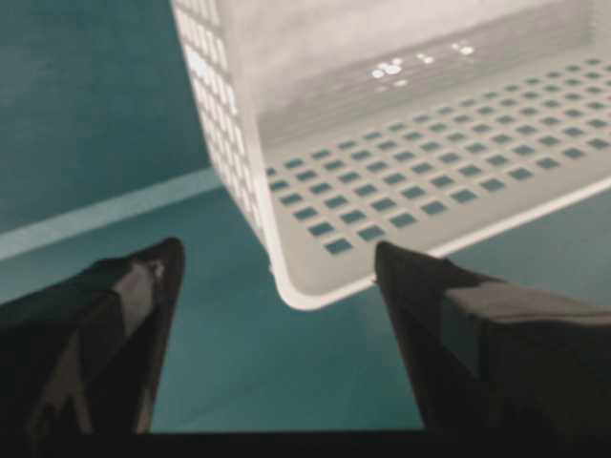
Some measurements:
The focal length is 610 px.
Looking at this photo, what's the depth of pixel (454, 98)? about 0.336 m
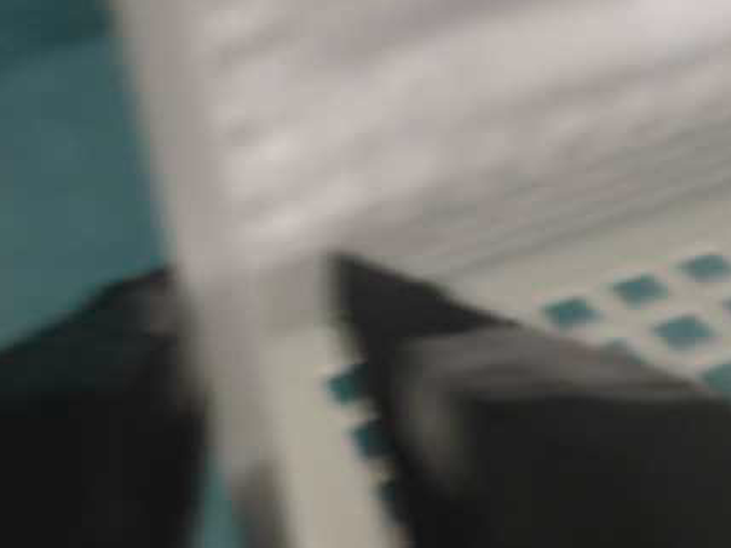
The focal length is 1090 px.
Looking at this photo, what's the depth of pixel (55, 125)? about 0.179 m
